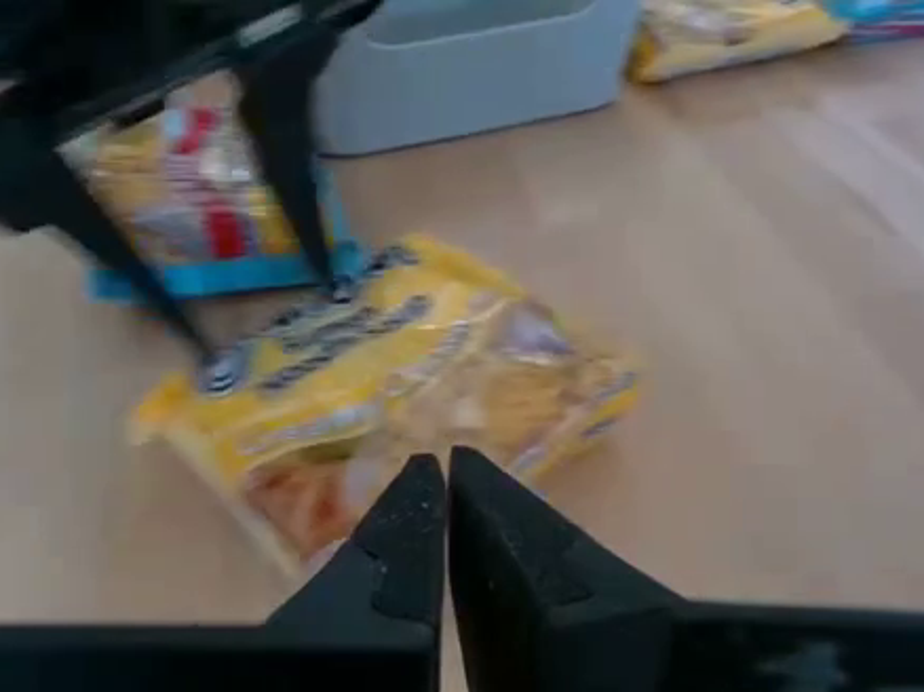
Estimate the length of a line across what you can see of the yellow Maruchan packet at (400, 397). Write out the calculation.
Physical size ≈ 12.0 cm
Opposite edges: (228, 501), (548, 310)
Size in the image = √((548 - 228)² + (501 - 310)²) = 373 px
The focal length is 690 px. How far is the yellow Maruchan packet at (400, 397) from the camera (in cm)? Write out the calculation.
Depth = focal length · physical size / size in the image = 690 · 12.0 / 373 = 22.2 cm
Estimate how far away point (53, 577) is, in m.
0.211
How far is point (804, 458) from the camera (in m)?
0.220
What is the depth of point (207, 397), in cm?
21.9
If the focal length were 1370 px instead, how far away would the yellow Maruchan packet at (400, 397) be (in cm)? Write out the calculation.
Depth = focal length · physical size / size in the image = 1370 · 12.0 / 373 = 44.1 cm
